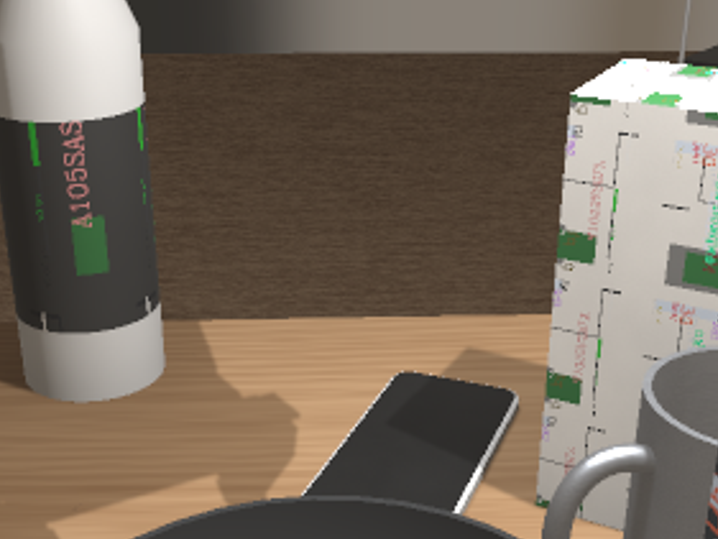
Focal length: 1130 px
Of the two, the box at <650, 246> and the phone at <420, 443>, which one is farther back? Reply in plain English.
=> The phone, it's more distant.
Of the two, the point at <83, 333> and the point at <716, 353>, which one is farther back? Reply in plain English.
=> The point at <83, 333>, it's more distant.
Of the two, the point at <642, 197> and the bottle at <67, 121>, which one is farther back? Reply in plain English.
=> The bottle at <67, 121>, it's more distant.
Of the two, the point at <601, 289> and the point at <300, 466>, which one is farther back? Reply in plain English.
=> The point at <300, 466>, it's more distant.
